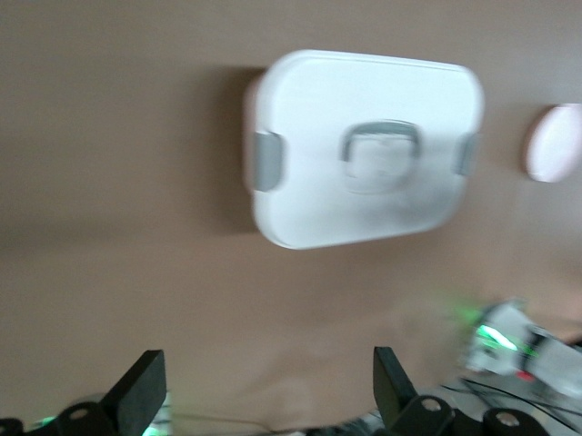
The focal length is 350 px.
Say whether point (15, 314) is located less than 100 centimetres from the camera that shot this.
Yes.

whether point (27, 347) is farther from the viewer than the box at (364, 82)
Yes.

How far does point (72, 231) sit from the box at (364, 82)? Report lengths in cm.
43.3 centimetres.

